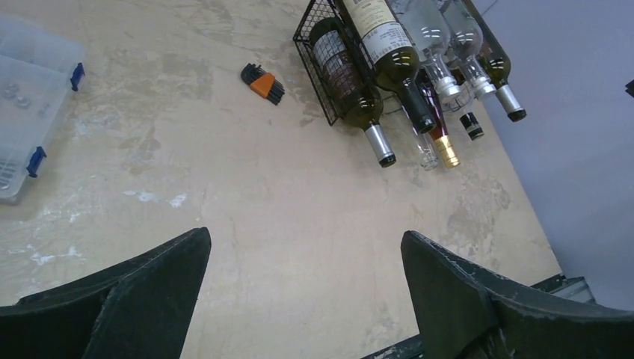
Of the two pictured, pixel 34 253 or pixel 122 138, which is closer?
pixel 34 253

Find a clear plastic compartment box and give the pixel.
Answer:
(30, 97)

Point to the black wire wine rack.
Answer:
(312,45)

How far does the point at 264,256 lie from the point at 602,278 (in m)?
0.764

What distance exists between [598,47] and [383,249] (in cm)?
66.2

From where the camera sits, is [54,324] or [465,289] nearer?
[54,324]

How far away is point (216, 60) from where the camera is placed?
524mm

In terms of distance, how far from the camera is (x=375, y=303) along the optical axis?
48.1cm

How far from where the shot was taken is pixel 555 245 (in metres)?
0.785

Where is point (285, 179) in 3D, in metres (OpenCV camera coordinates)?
(-0.054, -0.003, 0.496)

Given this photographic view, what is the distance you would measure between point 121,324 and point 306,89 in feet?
1.799

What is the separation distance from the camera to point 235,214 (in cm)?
43.8

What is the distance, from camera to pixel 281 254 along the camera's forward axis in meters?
0.445

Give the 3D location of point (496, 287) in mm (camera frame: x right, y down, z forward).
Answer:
(44, 27, 80)

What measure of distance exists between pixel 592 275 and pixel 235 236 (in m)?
0.802

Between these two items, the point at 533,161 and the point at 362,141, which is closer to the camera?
the point at 362,141

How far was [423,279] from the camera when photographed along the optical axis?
117mm

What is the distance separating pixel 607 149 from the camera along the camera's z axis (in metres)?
0.689

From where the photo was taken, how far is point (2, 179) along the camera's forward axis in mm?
304
